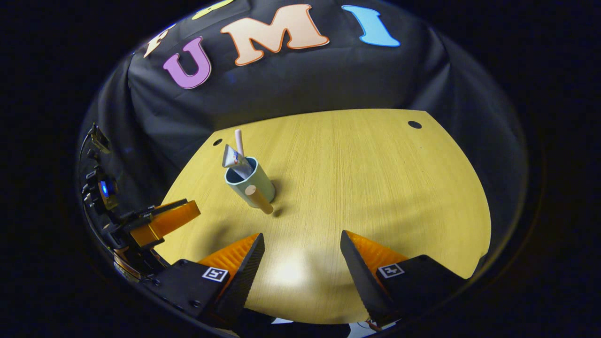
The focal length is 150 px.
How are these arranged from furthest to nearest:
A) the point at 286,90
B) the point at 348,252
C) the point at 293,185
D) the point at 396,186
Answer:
the point at 286,90 > the point at 293,185 > the point at 396,186 > the point at 348,252

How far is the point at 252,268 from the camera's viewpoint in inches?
3.77

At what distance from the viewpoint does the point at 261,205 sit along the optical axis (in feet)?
0.859

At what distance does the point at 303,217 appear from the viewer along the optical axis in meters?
0.304

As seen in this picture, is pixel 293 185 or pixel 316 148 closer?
pixel 293 185

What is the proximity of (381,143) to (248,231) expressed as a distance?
44.4 cm

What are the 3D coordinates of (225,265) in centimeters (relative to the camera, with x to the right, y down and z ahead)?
(-5.5, 7.7, 8.0)

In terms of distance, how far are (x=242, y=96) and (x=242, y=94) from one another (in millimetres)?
13

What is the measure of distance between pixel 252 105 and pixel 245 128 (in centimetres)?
13.0

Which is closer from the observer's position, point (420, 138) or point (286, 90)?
point (420, 138)

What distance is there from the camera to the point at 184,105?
46.5 cm

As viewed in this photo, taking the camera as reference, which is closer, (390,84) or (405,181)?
(405,181)

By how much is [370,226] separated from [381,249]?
175mm

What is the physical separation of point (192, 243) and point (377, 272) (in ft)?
1.489

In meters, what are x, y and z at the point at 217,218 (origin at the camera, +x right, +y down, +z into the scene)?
(-0.223, 0.137, 0.347)

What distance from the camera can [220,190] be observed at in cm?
41.1

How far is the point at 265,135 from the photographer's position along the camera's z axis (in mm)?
550

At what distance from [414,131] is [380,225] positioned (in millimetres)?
398

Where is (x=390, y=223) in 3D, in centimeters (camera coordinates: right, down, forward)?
(17.9, 11.3, 24.3)

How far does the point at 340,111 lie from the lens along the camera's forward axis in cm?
56.2

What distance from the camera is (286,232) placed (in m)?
0.288

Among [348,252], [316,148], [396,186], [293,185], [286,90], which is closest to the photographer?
[348,252]

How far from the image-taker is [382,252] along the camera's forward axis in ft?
0.306
